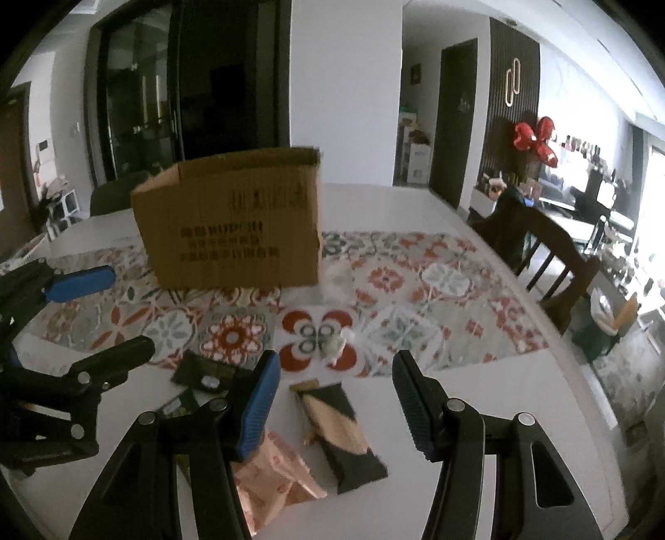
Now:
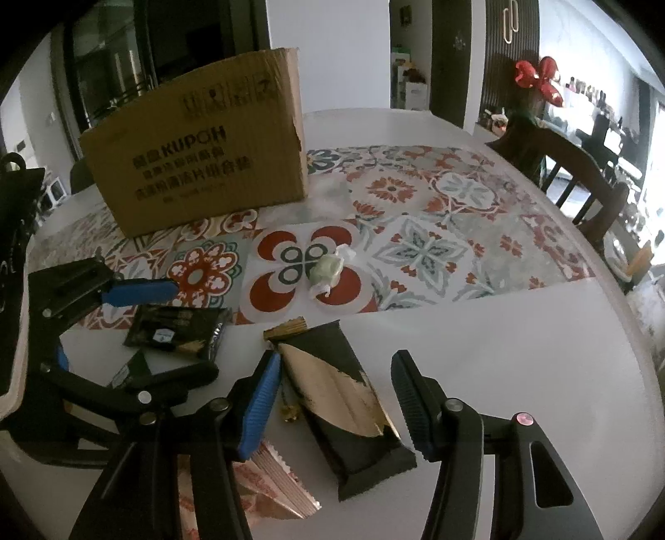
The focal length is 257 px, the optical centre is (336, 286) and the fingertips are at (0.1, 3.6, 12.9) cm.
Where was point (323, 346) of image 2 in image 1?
[331, 397]
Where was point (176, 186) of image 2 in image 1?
[215, 258]
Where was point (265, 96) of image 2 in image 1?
[297, 205]
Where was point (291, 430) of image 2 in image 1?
[310, 450]
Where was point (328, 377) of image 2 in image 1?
[334, 417]
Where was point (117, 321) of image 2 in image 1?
[161, 361]
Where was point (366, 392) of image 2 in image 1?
[357, 427]
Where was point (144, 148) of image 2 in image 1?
[193, 223]
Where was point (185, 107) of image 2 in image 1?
[233, 200]
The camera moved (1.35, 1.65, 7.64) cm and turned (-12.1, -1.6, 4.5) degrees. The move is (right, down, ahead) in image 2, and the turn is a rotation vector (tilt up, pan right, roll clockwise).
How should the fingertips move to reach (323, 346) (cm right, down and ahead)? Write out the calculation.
Same point in image 1: (331, 397)
Lens distortion: small
With the camera's turn undone = (331, 397) rotated by (12.1, 1.6, -4.5) degrees = (344, 337)
Disparity in x = 344 - 323 = 21 px
Pixels from centre = 344 - 336 = 8 px
Depth = (focal length * move right - pixels from centre * move ahead) / disparity = (257 * 1.35 - 8 * 7.64) / 21 = (346.95 - 61.12) / 21 = 285.83 / 21 = 13.6 cm
Right of the camera = (x - centre x) * depth / focal length = (323 - 336) * 13.6 / 257 = -0.7 cm
Down from the camera = (y - centre y) * depth / focal length = (346 - 286) * 13.6 / 257 = 3.2 cm
Offset = (right, down, depth) - fingertips = (-0.7, 3.2, 13.6) - (0.1, 3.6, 12.9) = (-0.8, -0.4, 0.7) cm
Is that point where the fingertips would close? maybe
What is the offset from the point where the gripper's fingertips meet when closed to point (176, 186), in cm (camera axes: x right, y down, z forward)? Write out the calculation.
Same point in image 1: (215, 258)
Lens distortion: too large to triangulate
Depth: about 20.0 cm
Right of the camera: about -15.5 cm
Down from the camera: about -9.7 cm
Offset = (right, down, depth) - fingertips = (-15.5, -9.7, 20.0) - (0.1, 3.6, 12.9) = (-15.6, -13.3, 7.1) cm
Is that point where the fingertips would close? no
